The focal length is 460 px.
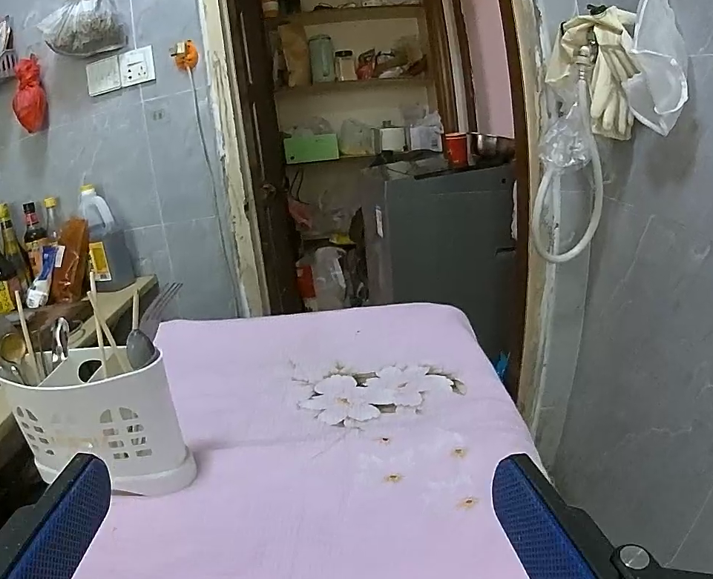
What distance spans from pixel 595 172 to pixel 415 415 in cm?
69.6

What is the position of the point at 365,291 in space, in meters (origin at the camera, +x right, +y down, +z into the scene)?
(0.039, 0.009, 1.985)

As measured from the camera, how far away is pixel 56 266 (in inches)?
34.02

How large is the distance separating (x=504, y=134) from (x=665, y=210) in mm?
1022

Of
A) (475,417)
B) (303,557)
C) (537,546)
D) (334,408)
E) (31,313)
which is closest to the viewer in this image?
(537,546)

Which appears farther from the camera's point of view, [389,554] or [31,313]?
[31,313]

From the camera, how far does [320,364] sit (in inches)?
22.95

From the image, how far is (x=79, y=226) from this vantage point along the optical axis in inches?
34.36

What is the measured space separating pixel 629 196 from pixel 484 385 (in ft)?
1.98

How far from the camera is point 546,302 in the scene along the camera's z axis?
107.5cm

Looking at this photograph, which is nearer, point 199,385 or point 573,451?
point 199,385

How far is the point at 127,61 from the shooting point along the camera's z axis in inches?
33.34

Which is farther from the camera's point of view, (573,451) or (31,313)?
(573,451)

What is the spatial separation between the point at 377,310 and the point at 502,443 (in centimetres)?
34.3

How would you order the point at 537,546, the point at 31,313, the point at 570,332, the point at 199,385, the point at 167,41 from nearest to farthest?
the point at 537,546 < the point at 199,385 < the point at 31,313 < the point at 167,41 < the point at 570,332

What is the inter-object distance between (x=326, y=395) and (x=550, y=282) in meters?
0.76

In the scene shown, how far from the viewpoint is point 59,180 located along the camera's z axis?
92.8 cm

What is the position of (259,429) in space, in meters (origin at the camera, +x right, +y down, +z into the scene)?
(-0.100, 0.147, 0.456)

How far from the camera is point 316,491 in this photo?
0.36 metres

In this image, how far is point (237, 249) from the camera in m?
1.02

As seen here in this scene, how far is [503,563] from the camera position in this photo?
0.27 metres

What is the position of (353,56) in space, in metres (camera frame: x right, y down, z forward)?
(0.016, -1.164, 2.077)

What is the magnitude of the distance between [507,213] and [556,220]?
16.26 inches
